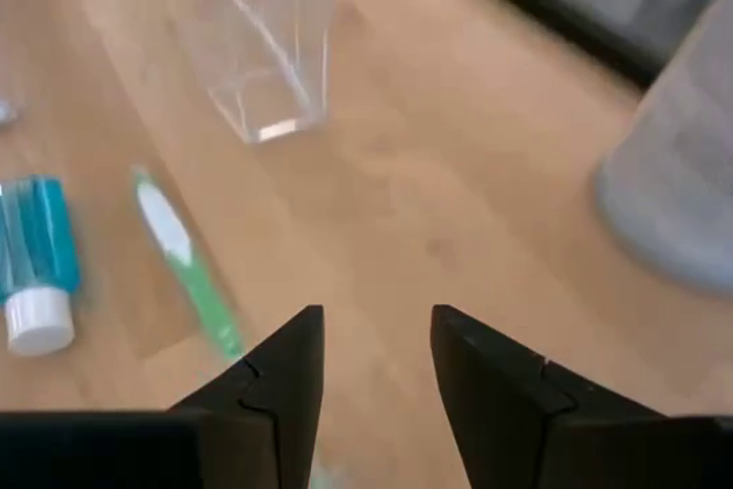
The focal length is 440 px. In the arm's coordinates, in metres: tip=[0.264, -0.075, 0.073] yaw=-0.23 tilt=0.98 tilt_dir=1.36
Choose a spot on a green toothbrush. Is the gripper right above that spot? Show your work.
Green toothbrush: pixel (190, 265)
Where the gripper would land: (366, 411)
Error right in the image ≈ -0.081 m
Error up in the image ≈ 0.066 m
Image right, in the arm's axes = (cos(yaw), sin(yaw)) = (cos(-0.23), sin(-0.23)) = (0.974, -0.228)
Image up, in the arm's axes = (-sin(yaw), cos(yaw)) = (0.228, 0.974)
Move = error right × image right + error up × image up = -0.081 × (0.974, -0.228) + 0.066 × (0.228, 0.974) = (-0.064, 0.083) m
Target = tip + move = (0.264, -0.075) + (-0.064, 0.083) = (0.200, 0.008) m
Distance to move = √((-0.064)² + 0.083²) = 0.105 m
Lined up (within 0.02 m)? 0.105 ≥ 0.02, so no
